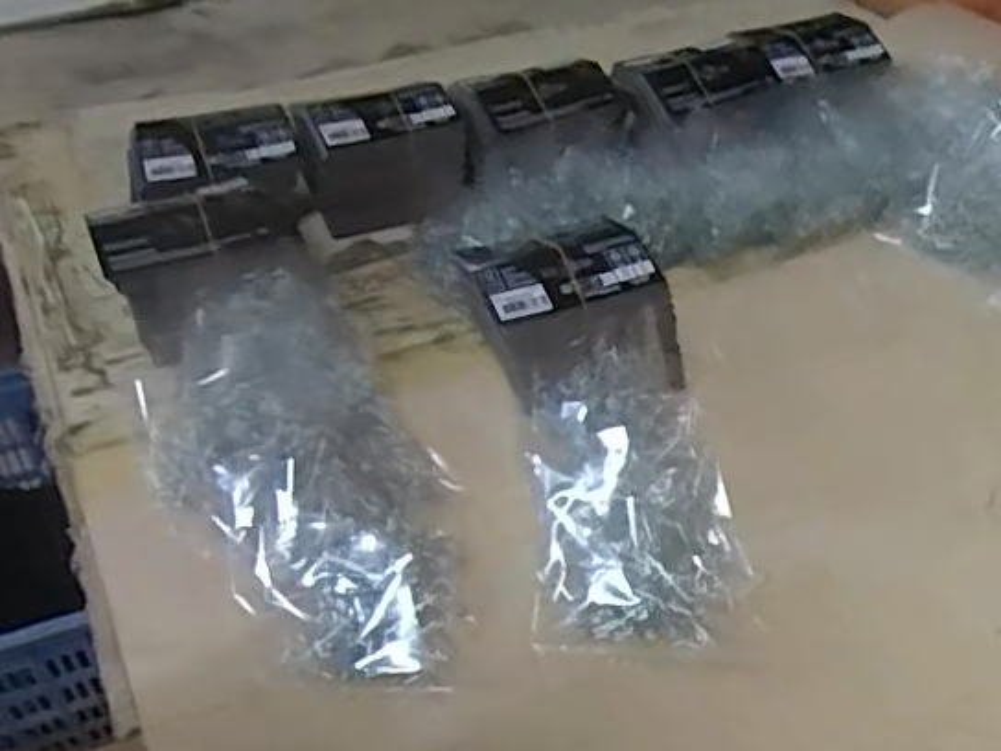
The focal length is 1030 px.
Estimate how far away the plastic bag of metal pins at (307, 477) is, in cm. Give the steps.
Endpoints: (189, 305), (439, 682)
Physical size ~ 22.7 cm
Apparent size = sqrt((439 - 189)**2 + (682 - 305)**2) = 452 px
Depth = focal length * physical size / apparent size = 1030 * 22.7 / 452 = 51.7 cm
